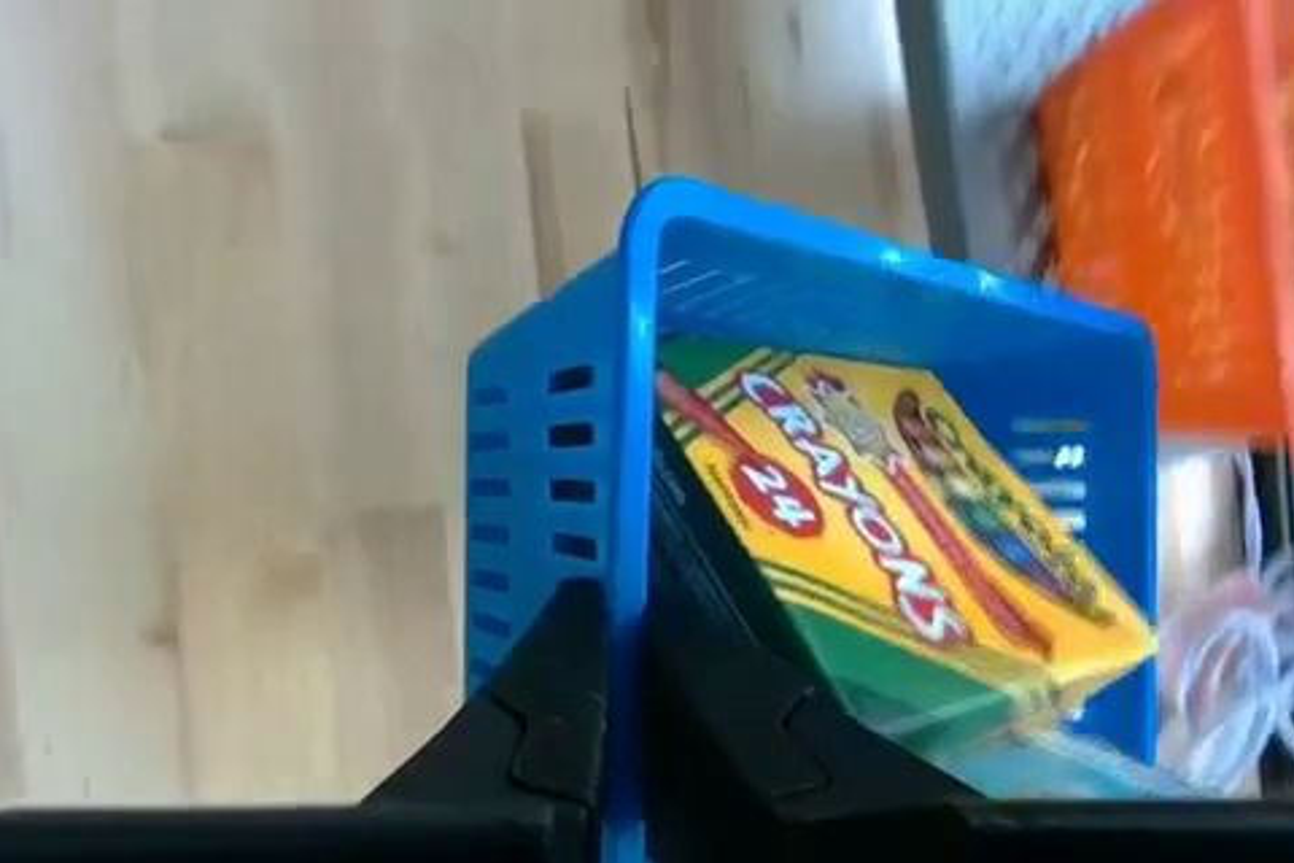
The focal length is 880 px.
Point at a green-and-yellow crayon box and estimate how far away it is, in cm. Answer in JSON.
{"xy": [899, 567], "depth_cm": 13.3}
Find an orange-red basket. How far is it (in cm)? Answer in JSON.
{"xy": [1230, 120], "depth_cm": 17.5}
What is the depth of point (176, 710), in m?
0.272
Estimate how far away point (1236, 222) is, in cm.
17.6
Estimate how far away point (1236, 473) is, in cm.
47.2
